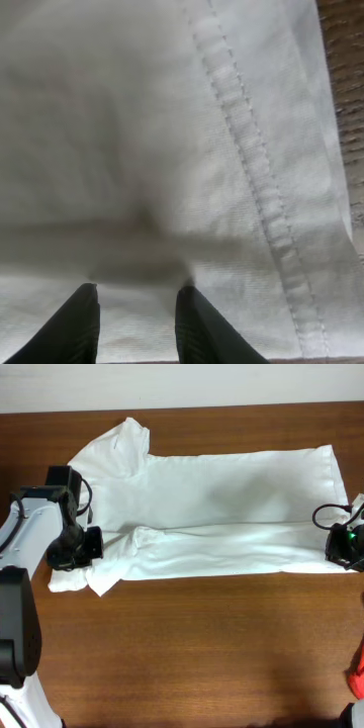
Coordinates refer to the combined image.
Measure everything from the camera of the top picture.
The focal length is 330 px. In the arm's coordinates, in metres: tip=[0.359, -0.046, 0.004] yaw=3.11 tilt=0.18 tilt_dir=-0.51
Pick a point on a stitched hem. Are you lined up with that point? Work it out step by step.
Stitched hem: pixel (251, 152)
Spot straight below the gripper: (141, 278)
Gap right in the picture ≈ 0.029 m
Gap up in the picture ≈ 0.043 m
Picture right, in the arm's axes = (cos(yaw), sin(yaw)) = (cos(3.11), sin(3.11)) = (-1.000, 0.032)
Picture up, in the arm's axes = (-sin(yaw), cos(yaw)) = (-0.032, -1.000)
Move = gap right × picture right + gap up × picture up = 0.029 × (-1.000, 0.032) + 0.043 × (-0.032, -1.000) = (-0.030, -0.042) m
Target = tip + move = (0.359, -0.046) + (-0.030, -0.042) = (0.329, -0.088) m
Distance to move = √((-0.030)² + (-0.042)²) = 0.052 m
Lined up (within 0.02 m)? 0.052 ≥ 0.02, so no
